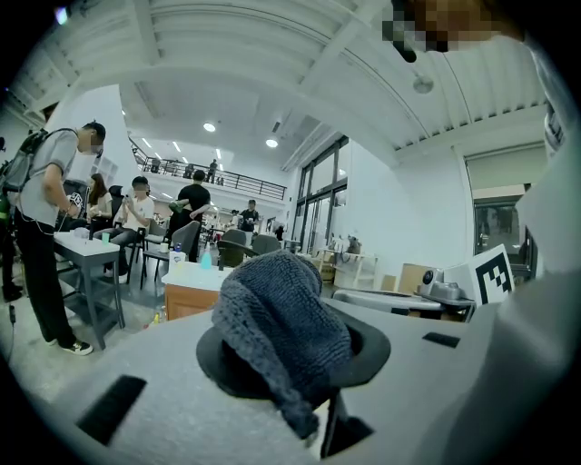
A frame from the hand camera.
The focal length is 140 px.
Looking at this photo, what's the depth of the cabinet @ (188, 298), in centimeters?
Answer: 61.5 centimeters
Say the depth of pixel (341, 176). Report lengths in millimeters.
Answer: 3776 millimeters
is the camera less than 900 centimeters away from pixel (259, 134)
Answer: yes
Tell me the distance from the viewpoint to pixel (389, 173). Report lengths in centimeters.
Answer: 211.8 centimeters
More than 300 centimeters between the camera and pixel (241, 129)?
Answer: yes
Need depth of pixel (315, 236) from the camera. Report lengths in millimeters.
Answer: 4503 millimeters
